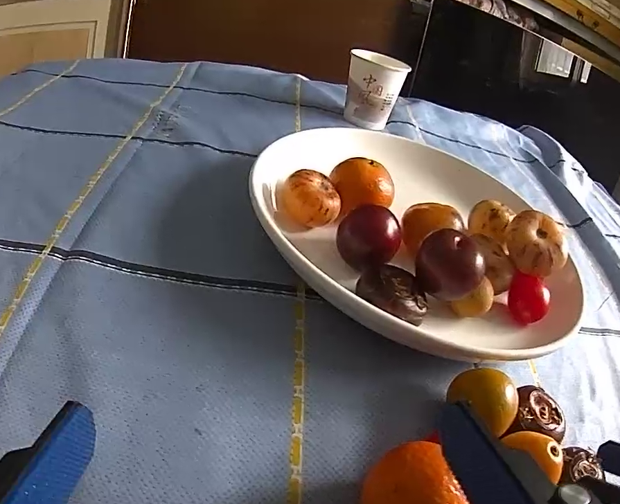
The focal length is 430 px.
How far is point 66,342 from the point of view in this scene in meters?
0.184

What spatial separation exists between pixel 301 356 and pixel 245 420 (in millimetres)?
48

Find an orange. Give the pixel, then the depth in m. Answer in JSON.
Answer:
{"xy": [411, 500], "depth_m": 0.129}

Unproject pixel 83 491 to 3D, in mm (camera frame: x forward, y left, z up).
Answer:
(132, 89, -94)

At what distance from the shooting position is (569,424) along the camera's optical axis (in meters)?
0.217

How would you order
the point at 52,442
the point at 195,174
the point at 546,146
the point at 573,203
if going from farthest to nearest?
the point at 546,146 → the point at 573,203 → the point at 195,174 → the point at 52,442

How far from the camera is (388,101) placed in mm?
477

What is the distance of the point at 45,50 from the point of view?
3.285 feet

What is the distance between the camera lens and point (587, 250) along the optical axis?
405mm

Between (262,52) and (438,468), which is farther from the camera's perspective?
(262,52)

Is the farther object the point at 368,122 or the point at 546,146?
the point at 546,146

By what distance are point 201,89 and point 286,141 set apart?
23.3 centimetres

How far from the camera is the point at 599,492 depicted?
143 millimetres

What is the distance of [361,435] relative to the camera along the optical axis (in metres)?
0.185

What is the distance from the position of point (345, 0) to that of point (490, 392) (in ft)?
4.111

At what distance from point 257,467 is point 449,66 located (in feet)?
4.240

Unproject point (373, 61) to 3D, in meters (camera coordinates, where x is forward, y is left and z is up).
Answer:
(0.444, -0.074, 0.215)

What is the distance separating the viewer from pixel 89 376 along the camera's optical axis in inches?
6.81
